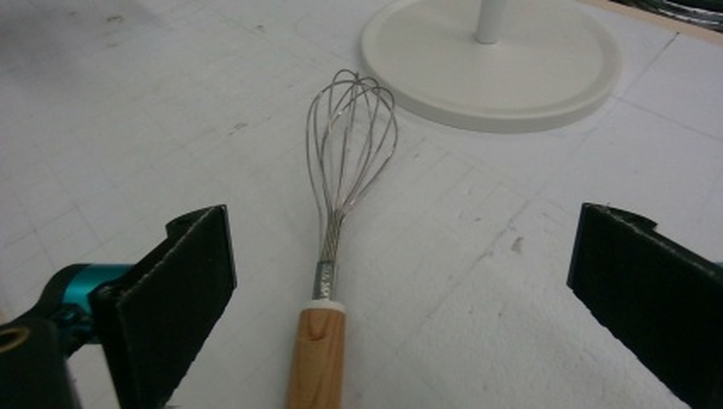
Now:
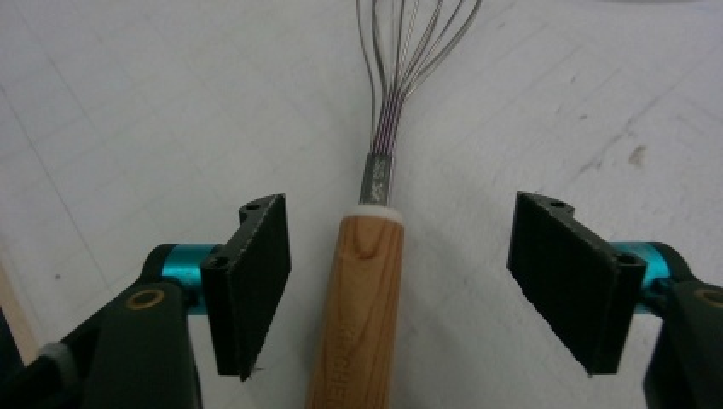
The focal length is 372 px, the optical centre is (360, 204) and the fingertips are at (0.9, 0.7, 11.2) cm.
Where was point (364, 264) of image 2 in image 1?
[315, 344]
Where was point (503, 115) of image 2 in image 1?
[420, 222]
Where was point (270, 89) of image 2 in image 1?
[245, 216]
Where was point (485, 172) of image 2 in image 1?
[408, 267]
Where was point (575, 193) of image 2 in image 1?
[475, 276]
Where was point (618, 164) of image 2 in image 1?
[504, 252]
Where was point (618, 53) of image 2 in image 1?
[499, 170]
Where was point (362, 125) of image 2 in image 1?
[315, 239]
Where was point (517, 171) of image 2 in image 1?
[432, 264]
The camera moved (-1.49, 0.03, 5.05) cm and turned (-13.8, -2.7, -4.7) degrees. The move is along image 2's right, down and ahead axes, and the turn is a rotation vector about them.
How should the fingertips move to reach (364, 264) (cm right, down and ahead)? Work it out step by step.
Match in image 1: (315, 344)
Lens distortion: small
Corrected for the turn = (315, 344) rotated by (13.8, 2.7, 4.7) degrees = (328, 245)
Parallax in x = 328 - 364 = -36 px
Pixels from centre = 328 - 360 = -32 px
Depth = (focal length * move right - pixels from centre * move ahead) / parallax = (372 * (-1.49) - (-32) * 5.05) / (-36) = (-554.28 - (-161.6)) / (-36) = -392.68 / (-36) = 10.9 cm
Right of the camera = (x - centre x) * depth / focal length = (364 - 360) * 10.9 / 372 = 0.1 cm
Down from the camera = (y - centre y) * depth / focal length = (264 - 204) * 10.9 / 372 = 1.8 cm
Offset = (right, down, depth) - fingertips = (0.1, 1.8, 10.9) - (0.9, 0.7, 11.2) = (-0.8, 1.1, -0.3) cm
If I closed now, would that point be between the fingertips? yes
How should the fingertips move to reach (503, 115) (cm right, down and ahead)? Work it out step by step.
Match in image 1: (420, 222)
Lens distortion: small
Corrected for the turn = (420, 222) rotated by (13.8, 2.7, 4.7) degrees = (441, 137)
Parallax in x = 441 - 503 = -62 px
Pixels from centre = 441 - 360 = 81 px
Depth = (focal length * move right - pixels from centre * move ahead) / parallax = (372 * (-1.49) - 81 * 5.05) / (-62) = (-554.28 - 409.05) / (-62) = -963.33 / (-62) = 15.5 cm
Right of the camera = (x - centre x) * depth / focal length = (503 - 360) * 15.5 / 372 = 6.0 cm
Down from the camera = (y - centre y) * depth / focal length = (115 - 204) * 15.5 / 372 = -3.7 cm
Offset = (right, down, depth) - fingertips = (6.0, -3.7, 15.5) - (0.9, 0.7, 11.2) = (5.1, -4.4, 4.3) cm
If I closed now, would that point be between the fingertips? no
